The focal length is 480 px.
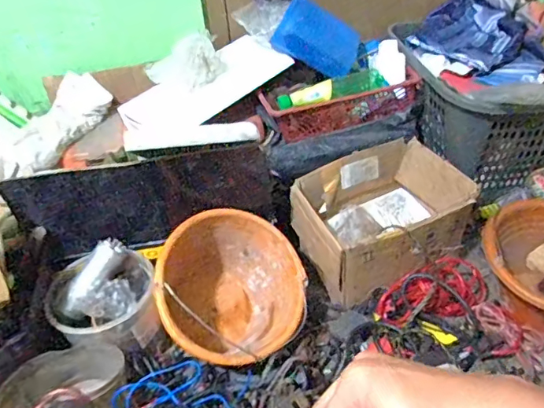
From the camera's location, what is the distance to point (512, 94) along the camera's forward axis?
84.2 centimetres

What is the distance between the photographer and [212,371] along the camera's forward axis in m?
0.804

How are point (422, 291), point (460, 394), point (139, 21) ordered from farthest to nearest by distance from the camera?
1. point (139, 21)
2. point (422, 291)
3. point (460, 394)

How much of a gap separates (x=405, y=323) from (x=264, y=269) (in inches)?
10.68

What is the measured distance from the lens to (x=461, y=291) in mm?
885

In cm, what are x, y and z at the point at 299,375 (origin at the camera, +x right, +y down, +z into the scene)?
(4.6, 27.0, 79.2)

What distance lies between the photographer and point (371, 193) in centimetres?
105.0

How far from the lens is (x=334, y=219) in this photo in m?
1.013

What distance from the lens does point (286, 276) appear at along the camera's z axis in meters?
0.882

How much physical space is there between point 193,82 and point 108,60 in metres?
0.233

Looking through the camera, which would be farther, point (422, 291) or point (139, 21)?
point (139, 21)

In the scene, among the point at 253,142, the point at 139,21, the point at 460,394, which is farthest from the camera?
the point at 139,21

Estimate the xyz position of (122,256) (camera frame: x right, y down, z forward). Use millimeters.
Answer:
(-261, 90, 885)

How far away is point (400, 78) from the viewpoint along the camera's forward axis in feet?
3.277

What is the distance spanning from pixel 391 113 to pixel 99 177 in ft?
1.917

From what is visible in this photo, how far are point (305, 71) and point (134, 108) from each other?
35.5 cm

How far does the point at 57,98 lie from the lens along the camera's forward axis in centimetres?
101.9

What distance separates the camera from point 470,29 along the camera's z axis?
1089mm

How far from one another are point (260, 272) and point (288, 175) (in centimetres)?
20.2

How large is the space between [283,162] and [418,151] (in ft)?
0.919

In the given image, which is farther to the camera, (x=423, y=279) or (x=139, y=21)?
(x=139, y=21)

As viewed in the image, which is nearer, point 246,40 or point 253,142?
point 253,142

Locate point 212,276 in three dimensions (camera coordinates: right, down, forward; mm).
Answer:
(-111, 136, 950)
